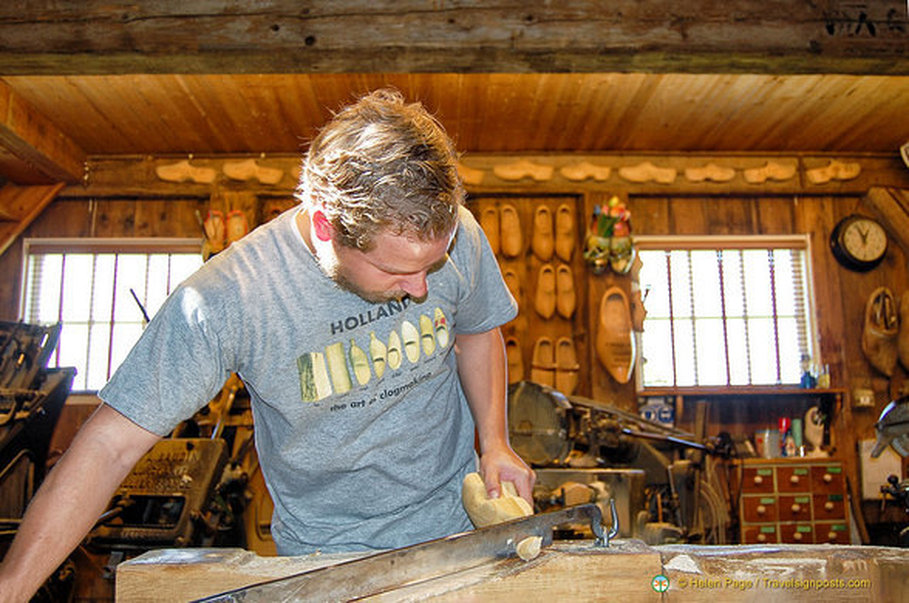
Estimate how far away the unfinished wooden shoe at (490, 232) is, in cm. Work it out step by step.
Edge pixels: (489, 205), (495, 254)
Real span parallel to the image plane ≈ 35.3 cm
Apparent span = √((495 - 489)² + (254 - 205)²) = 49 px
Focal length ≈ 790 px
Depth = focal length · real span / apparent span = 790 · 35.3 / 49 = 569.1 cm
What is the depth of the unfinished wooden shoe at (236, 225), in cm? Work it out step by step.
Edge pixels: (232, 210), (232, 243)
Real span parallel to the image plane ≈ 22.7 cm
Apparent span = 243 - 210 = 33 px
Depth = focal length · real span / apparent span = 790 · 22.7 / 33 = 543.4 cm
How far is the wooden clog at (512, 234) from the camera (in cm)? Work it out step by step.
Edge pixels: (510, 204), (512, 258)
Real span parallel to the image plane ≈ 38.2 cm
Apparent span = √((512 - 510)² + (258 - 204)²) = 54 px
Depth = focal length · real span / apparent span = 790 · 38.2 / 54 = 558.9 cm
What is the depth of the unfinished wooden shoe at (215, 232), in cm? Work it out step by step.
Edge pixels: (211, 209), (211, 258)
Real span parallel to the image plane ≈ 32.6 cm
Apparent span = 258 - 209 = 49 px
Depth = focal length · real span / apparent span = 790 · 32.6 / 49 = 525.6 cm
